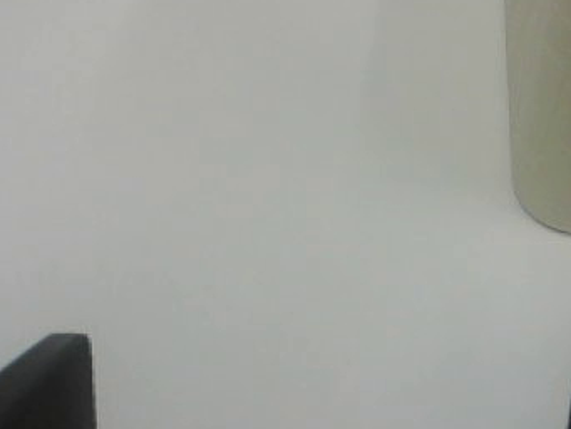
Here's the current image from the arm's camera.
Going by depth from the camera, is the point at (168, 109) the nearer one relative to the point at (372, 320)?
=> No
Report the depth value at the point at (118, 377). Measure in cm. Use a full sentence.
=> The z-distance from the camera to the point at (118, 377) is 39.3cm.
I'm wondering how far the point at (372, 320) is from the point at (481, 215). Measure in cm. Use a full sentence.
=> distance from the point at (481, 215) to the point at (372, 320) is roughly 9.0cm
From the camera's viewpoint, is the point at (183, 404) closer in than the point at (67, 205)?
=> Yes
